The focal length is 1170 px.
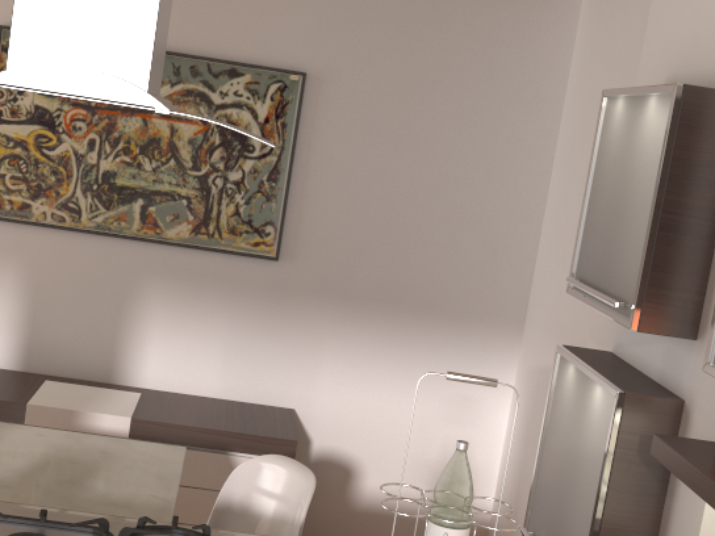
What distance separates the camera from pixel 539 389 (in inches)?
186

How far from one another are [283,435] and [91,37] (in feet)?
9.09

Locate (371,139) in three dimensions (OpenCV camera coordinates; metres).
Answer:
(0.06, -0.54, 4.94)

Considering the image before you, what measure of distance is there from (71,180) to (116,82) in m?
2.93

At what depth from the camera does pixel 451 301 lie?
5.06m

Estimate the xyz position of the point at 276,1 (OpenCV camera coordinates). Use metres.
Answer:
(-0.34, -1.11, 4.83)

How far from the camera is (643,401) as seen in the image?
2.87 meters

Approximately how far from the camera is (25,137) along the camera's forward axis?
4.80 m

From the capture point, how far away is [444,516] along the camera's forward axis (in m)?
2.39

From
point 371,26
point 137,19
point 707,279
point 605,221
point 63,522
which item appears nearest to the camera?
point 137,19

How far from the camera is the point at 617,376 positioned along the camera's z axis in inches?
121

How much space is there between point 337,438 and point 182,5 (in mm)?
1959

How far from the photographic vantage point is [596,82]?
4567 mm

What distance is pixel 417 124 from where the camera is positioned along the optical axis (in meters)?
4.95

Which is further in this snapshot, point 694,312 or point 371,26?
point 371,26

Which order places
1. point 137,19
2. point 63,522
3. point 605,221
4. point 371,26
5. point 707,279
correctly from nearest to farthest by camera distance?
point 137,19 < point 63,522 < point 707,279 < point 605,221 < point 371,26

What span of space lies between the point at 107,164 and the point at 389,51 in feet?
4.18

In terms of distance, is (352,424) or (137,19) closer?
(137,19)

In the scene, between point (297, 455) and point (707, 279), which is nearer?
point (707, 279)

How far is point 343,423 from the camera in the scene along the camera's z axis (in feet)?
16.7

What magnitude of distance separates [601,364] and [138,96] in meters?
1.68

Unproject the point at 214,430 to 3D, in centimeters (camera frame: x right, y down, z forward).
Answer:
(-55, 63, 449)

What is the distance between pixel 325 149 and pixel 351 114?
0.59ft
